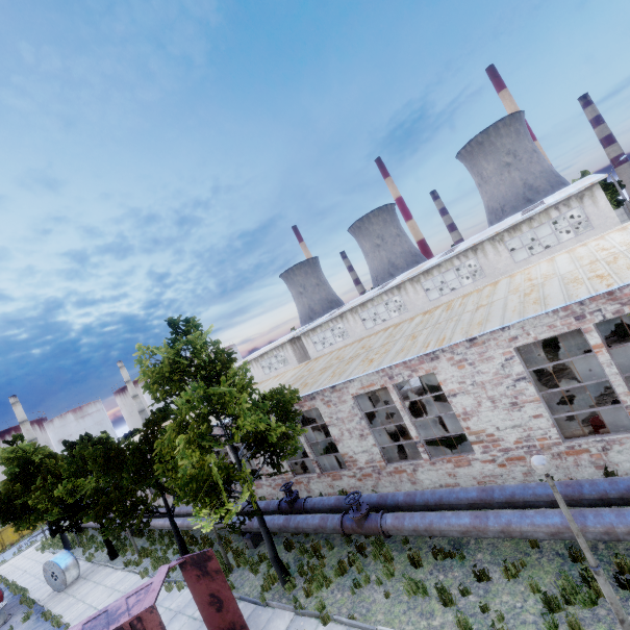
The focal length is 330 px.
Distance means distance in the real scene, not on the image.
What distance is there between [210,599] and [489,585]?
7.64 meters

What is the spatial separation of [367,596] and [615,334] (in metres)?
18.1

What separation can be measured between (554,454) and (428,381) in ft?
35.2

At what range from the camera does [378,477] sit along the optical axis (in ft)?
46.2

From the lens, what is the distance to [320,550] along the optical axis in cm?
1240

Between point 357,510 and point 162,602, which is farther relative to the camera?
point 162,602

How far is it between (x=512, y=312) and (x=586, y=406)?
20.3 ft

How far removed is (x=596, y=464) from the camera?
31.5 feet

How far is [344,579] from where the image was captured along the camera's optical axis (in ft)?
34.4

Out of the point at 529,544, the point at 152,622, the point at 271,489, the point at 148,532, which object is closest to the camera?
the point at 152,622

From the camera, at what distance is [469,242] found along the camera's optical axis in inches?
1308

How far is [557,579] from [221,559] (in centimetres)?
1286

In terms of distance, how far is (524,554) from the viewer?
27.7ft

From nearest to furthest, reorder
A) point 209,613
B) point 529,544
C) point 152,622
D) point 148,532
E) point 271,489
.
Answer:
1. point 152,622
2. point 529,544
3. point 209,613
4. point 271,489
5. point 148,532

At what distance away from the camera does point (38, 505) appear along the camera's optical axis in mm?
19050

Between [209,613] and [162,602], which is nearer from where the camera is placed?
[209,613]

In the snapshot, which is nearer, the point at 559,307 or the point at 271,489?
the point at 559,307

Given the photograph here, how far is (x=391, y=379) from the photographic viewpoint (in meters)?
12.6

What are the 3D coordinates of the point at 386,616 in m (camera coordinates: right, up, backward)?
(1.83, -7.76, -8.56)

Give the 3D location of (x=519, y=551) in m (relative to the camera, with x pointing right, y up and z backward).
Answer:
(5.22, -6.08, -8.60)

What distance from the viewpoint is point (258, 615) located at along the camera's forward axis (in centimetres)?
1069

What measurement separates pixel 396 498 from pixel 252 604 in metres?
6.15

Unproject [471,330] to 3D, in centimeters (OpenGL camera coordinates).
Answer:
(512, -54, -1101)
